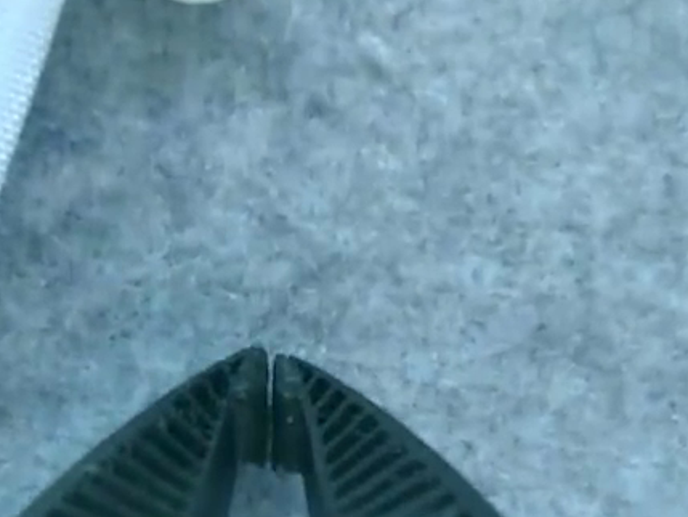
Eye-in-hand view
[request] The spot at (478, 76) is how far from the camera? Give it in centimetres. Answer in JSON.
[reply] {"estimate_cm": 13.1}
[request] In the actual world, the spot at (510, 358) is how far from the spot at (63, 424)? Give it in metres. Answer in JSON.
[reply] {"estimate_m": 0.079}
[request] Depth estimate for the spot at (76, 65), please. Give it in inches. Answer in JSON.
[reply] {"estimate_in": 5.1}
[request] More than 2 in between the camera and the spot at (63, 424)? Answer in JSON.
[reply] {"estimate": true}
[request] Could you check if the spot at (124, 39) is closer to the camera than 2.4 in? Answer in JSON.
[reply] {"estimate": false}
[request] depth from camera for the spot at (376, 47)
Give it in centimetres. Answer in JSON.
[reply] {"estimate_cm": 13.1}
